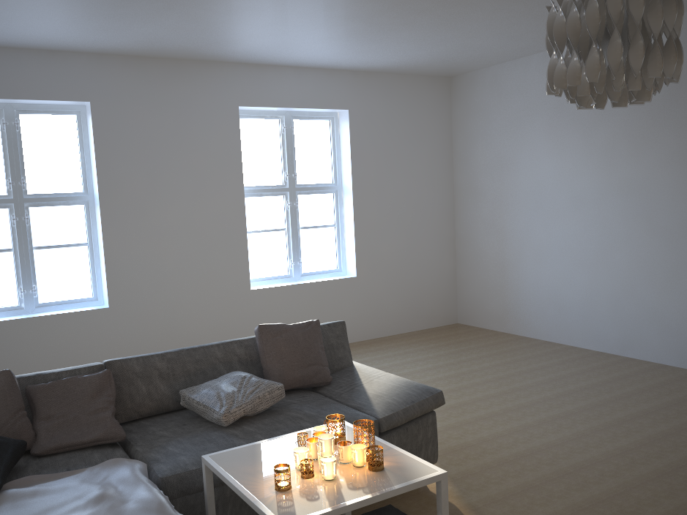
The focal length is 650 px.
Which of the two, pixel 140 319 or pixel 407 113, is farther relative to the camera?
pixel 407 113

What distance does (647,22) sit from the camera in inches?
68.2

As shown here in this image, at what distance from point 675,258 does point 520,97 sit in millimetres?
2207

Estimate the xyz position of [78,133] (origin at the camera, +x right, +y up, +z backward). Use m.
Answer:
(-2.24, 1.05, -5.49)

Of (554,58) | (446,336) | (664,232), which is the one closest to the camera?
(554,58)

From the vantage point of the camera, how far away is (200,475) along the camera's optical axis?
106 inches

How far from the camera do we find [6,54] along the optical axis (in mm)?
4977

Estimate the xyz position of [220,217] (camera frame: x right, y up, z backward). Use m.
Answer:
(-1.13, 0.37, -5.96)

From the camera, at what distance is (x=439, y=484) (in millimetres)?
2333

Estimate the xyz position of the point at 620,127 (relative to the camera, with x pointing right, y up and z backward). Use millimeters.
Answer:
(2356, 1104, -5597)

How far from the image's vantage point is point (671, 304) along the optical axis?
533 centimetres

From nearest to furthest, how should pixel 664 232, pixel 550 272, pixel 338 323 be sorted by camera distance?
pixel 338 323, pixel 664 232, pixel 550 272

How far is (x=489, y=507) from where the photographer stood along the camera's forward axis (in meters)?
3.10

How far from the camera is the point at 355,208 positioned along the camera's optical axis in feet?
22.1

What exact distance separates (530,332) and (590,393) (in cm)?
189

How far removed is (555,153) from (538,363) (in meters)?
2.01

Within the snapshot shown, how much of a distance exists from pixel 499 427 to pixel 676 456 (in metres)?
1.01

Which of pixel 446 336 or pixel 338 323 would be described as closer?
pixel 338 323

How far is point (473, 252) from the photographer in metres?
7.25

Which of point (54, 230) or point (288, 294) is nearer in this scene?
point (54, 230)

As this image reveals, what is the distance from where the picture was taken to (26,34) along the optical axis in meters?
4.65

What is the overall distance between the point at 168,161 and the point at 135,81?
2.32 ft

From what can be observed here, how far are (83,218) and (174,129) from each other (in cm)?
110
